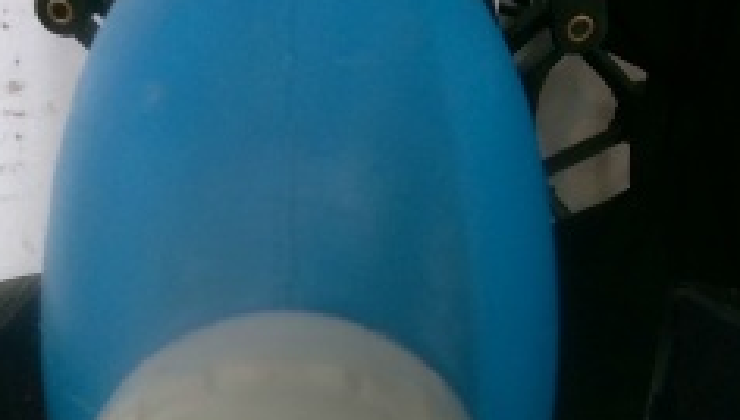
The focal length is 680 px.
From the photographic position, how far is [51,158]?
0.34 m

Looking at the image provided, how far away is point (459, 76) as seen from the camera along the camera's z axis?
93mm

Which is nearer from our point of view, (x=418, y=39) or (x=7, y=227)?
(x=418, y=39)

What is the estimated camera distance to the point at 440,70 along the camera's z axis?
3.65 inches

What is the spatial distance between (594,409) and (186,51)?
0.47 metres

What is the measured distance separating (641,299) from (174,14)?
1.492 ft

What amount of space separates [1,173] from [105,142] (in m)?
0.30

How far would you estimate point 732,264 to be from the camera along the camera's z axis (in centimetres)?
45.5

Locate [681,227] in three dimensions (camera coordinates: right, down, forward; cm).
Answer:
(20.3, 1.3, 47.5)

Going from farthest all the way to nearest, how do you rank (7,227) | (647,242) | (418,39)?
1. (647,242)
2. (7,227)
3. (418,39)

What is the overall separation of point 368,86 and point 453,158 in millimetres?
15

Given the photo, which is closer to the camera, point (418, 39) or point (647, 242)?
point (418, 39)

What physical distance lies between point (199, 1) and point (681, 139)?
1.465 feet

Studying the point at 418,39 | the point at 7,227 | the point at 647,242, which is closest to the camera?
the point at 418,39

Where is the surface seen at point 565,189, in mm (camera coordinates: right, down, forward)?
(296, -29, 1094)

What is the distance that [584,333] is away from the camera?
49.9 cm

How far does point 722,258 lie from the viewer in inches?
18.04

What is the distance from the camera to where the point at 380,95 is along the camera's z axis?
91mm

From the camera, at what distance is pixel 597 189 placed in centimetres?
110.5

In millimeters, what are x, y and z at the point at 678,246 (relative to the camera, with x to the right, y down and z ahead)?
(201, 25, 475)

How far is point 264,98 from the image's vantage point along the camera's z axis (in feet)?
0.29
